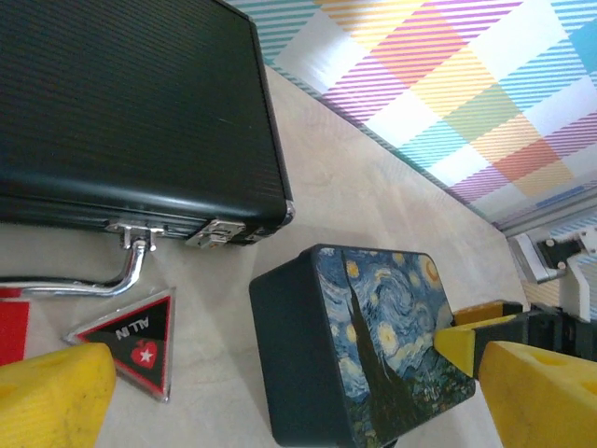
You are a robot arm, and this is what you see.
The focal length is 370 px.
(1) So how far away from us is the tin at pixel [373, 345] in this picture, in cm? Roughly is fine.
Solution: 25
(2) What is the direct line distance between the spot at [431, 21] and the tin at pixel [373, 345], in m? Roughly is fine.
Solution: 0.39
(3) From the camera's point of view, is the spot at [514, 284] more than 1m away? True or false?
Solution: false
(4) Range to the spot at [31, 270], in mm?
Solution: 197
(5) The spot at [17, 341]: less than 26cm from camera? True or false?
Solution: true
